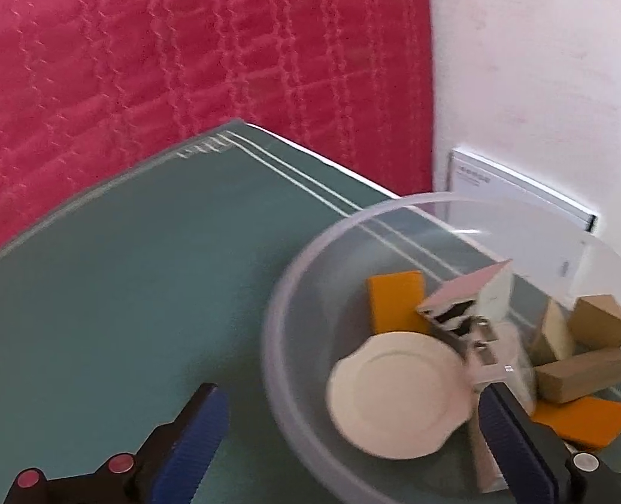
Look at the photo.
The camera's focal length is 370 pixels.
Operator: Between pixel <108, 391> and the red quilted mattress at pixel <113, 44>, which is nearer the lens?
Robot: pixel <108, 391>
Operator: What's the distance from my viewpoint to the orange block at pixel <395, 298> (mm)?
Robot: approximately 199 mm
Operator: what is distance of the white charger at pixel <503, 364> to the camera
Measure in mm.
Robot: approximately 131 mm
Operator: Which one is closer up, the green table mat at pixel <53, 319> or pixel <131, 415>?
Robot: pixel <131, 415>
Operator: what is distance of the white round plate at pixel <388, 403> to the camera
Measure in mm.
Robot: approximately 153 mm
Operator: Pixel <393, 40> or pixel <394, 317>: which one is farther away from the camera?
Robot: pixel <393, 40>
